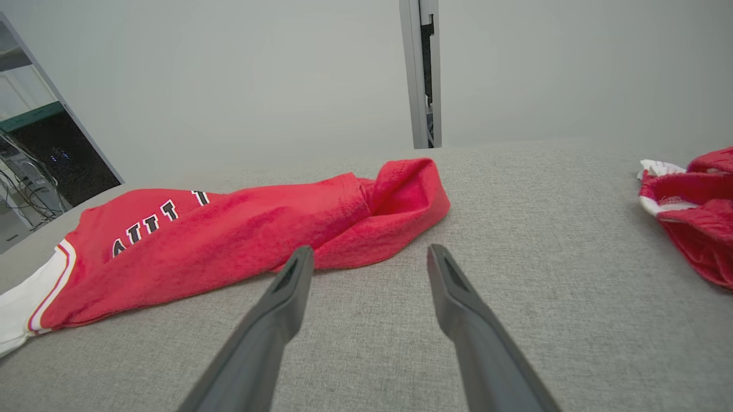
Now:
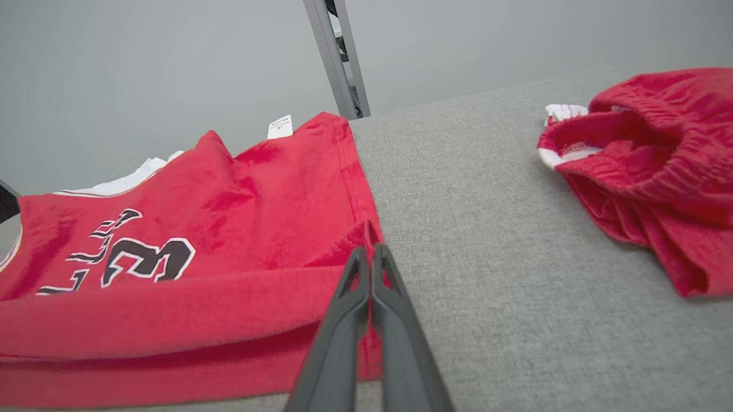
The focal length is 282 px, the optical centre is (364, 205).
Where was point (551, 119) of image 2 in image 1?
[646, 172]
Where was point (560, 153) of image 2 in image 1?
[658, 203]
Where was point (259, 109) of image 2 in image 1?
[340, 125]
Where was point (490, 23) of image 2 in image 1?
[574, 76]
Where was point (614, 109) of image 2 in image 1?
[711, 171]
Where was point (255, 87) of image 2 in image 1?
[341, 105]
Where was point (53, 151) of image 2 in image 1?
[153, 134]
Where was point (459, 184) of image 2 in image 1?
[560, 217]
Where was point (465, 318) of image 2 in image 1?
[578, 327]
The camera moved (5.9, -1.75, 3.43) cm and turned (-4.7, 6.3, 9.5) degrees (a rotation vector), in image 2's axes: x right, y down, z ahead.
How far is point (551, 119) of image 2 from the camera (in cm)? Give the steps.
In image 1: (646, 172)
Lens distortion: too large to triangulate
Depth ≈ 21.2 cm
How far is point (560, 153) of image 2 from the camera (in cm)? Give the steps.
In image 1: (658, 203)
Lens distortion: too large to triangulate
Depth ≈ 17.8 cm
